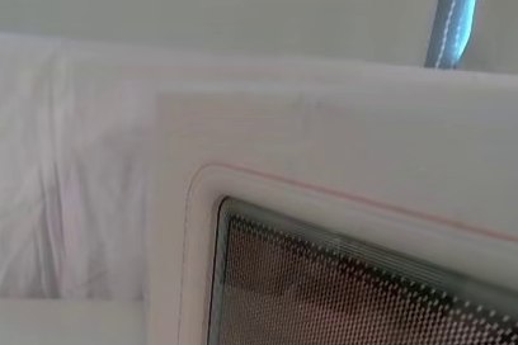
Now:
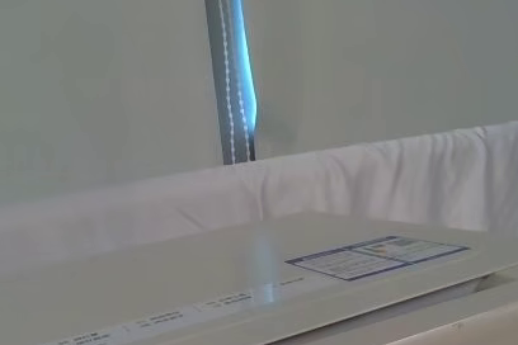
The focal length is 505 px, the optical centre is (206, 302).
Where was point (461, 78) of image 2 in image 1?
out of view
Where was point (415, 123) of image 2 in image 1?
out of view
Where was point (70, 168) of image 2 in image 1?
[291, 56]
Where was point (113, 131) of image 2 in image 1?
[336, 32]
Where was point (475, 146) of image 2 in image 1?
out of view
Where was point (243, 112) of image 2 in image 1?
[454, 40]
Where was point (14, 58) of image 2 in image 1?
out of view
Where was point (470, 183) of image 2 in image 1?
out of view
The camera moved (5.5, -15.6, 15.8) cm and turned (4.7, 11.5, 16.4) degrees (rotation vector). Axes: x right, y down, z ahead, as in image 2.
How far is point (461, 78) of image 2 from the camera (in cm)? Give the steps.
Match in image 1: out of view, so can't triangulate
Depth by eye ≈ 96.7 cm
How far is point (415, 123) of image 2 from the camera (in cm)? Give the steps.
Match in image 1: out of view, so can't triangulate
Depth by eye ≈ 95.5 cm
